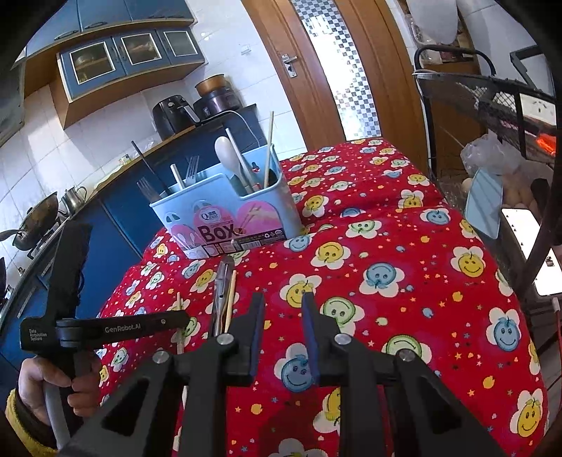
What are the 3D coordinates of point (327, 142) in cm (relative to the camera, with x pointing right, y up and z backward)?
(31.6, 71.1, -135.9)

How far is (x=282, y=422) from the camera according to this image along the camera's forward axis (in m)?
0.106

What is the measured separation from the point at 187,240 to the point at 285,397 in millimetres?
246

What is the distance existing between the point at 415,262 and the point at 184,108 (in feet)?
4.459

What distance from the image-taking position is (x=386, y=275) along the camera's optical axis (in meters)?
0.167

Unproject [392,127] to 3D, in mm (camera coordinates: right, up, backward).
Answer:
(711, 753, -1103)

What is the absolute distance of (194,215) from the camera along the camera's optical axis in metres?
0.257

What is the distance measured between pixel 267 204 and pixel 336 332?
0.586 feet

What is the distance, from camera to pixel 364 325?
14.1 centimetres

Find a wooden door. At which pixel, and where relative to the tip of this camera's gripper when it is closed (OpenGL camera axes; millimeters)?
[316, 70], offset (218, 1128, -890)

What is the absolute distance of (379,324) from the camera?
13.7 cm

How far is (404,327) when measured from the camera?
5.00 inches

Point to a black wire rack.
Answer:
[492,98]

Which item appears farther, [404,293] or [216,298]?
[216,298]

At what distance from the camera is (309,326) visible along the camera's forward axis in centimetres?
9.3

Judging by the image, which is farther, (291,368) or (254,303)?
(291,368)

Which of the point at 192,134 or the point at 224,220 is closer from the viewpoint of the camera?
the point at 224,220

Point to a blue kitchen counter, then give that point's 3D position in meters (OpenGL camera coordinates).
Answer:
[116,211], at (-0.623, 0.124, -0.631)

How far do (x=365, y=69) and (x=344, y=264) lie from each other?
136.3cm

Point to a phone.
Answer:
(527, 239)

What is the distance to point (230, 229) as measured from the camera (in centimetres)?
26.4
